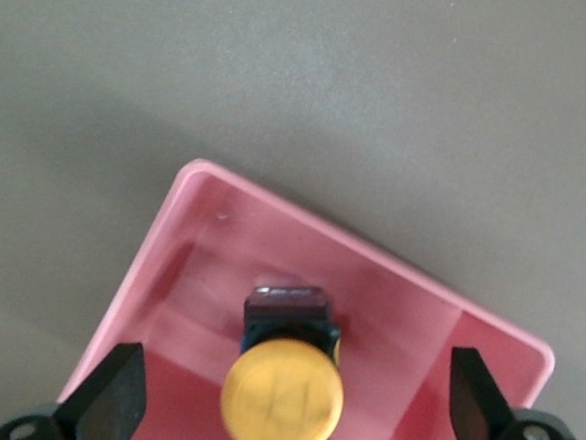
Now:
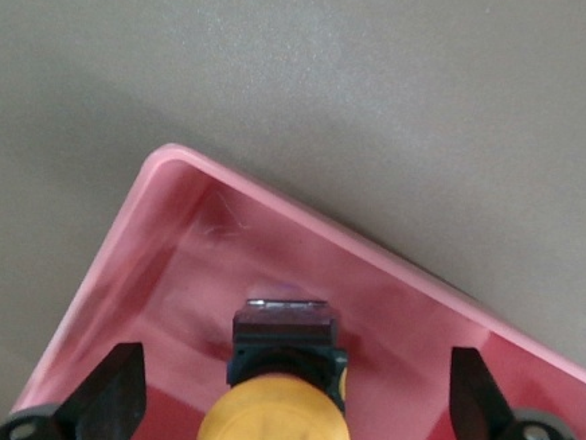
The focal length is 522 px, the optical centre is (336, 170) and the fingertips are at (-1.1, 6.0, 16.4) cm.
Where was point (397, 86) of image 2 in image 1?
[379, 105]
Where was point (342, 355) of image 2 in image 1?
[335, 329]
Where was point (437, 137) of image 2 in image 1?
[414, 148]
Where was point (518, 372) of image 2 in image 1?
[482, 342]
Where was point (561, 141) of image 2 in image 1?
[519, 150]
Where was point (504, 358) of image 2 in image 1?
[472, 332]
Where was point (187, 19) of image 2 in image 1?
[201, 51]
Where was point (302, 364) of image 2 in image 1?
[303, 334]
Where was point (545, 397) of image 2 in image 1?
[501, 361]
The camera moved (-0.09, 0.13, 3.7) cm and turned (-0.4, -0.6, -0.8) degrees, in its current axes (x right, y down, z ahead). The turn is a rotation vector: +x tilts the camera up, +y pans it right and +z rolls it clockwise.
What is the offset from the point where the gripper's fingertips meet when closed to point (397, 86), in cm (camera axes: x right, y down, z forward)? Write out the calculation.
Match in image 1: (379, 105)
Lens distortion: small
Corrected for the turn = (379, 105) rotated by (0.4, 0.6, 0.8) degrees = (385, 102)
Disparity in y = 102 - 86 = 16 px
Pixels from centre = 102 - 170 = -68 px
Depth = (focal length * move down - pixels from centre * move ahead) / disparity = (522 * 0.13 - (-68) * 3.7) / 16 = (67.86 - (-251.6)) / 16 = 319.46 / 16 = 20.0 cm
Right of the camera = (x - centre x) * depth / focal length = (397 - 336) * 20.0 / 522 = 2.3 cm
Down from the camera = (y - centre y) * depth / focal length = (86 - 170) * 20.0 / 522 = -3.2 cm
From the fingertips = (right, down, depth) - fingertips = (2.3, -3.2, 20.0) - (-1.1, 6.0, 16.4) = (3.4, -9.2, 3.6) cm
Between the fingers? no
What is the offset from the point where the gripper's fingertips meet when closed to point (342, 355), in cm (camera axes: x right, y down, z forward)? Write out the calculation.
Match in image 1: (335, 329)
Lens distortion: small
Corrected for the turn = (335, 329) rotated by (0.4, 0.6, 0.8) degrees = (338, 325)
Disparity in y = 325 - 355 = -30 px
Pixels from centre = 325 - 170 = 155 px
Depth = (focal length * move down - pixels from centre * move ahead) / disparity = (522 * 0.13 - 155 * 3.7) / (-30) = (67.86 - 573.5) / (-30) = -505.64 / (-30) = 16.9 cm
Right of the camera = (x - centre x) * depth / focal length = (342 - 336) * 16.9 / 522 = 0.2 cm
Down from the camera = (y - centre y) * depth / focal length = (355 - 170) * 16.9 / 522 = 6.0 cm
From the fingertips = (right, down, depth) - fingertips = (0.2, 6.0, 16.9) - (-1.1, 6.0, 16.4) = (1.3, 0.0, 0.5) cm
Between the fingers? yes
